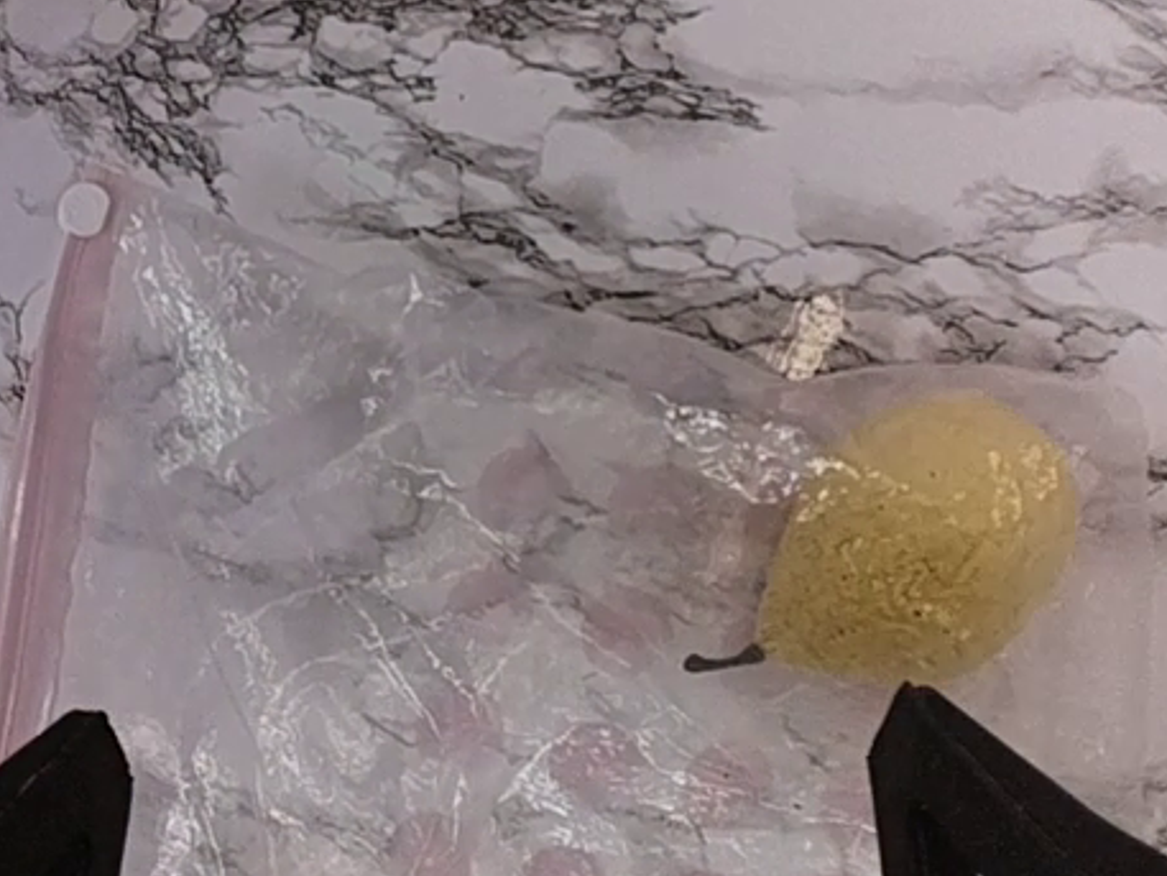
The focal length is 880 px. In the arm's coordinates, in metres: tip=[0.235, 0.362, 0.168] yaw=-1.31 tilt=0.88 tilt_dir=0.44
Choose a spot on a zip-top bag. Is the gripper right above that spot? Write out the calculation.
Zip-top bag: pixel (351, 558)
Where the gripper would land: (604, 705)
Gap right in the image ≈ -0.078 m
Gap up in the image ≈ 0.046 m
Image right, in the arm's axes = (cos(yaw), sin(yaw)) = (cos(-1.31), sin(-1.31)) = (0.258, -0.966)
Image up, in the arm's axes = (-sin(yaw), cos(yaw)) = (0.966, 0.258)
Move = gap right × image right + gap up × image up = -0.078 × (0.258, -0.966) + 0.046 × (0.966, 0.258) = (0.024, 0.087) m
Target = tip + move = (0.235, 0.362) + (0.024, 0.087) = (0.259, 0.449) m
Length of the move = √(0.024² + 0.087²) = 0.090 m
Lined up (within 0.02 m)? 0.090 ≥ 0.02, so no
